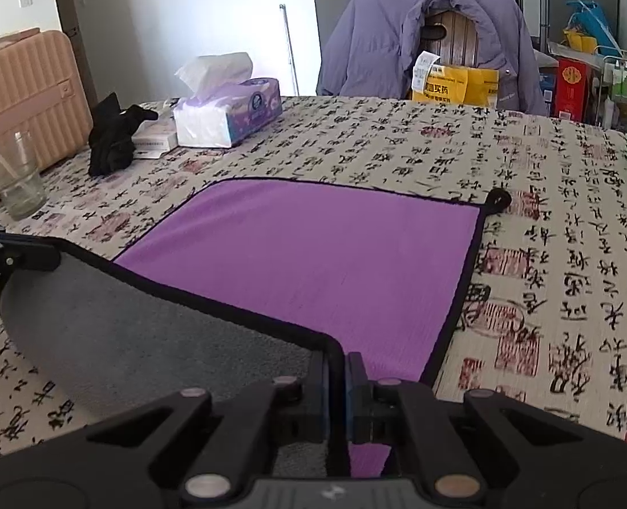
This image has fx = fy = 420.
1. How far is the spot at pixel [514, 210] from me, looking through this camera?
approx. 35.5 cm
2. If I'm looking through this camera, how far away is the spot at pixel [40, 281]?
approx. 25.3 cm
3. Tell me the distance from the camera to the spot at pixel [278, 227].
approx. 37.0 cm
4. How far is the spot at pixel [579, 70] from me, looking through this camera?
approx. 145.4 cm
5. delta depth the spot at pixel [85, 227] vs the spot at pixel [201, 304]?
approx. 24.9 cm
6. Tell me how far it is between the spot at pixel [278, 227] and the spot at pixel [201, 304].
approx. 18.7 cm
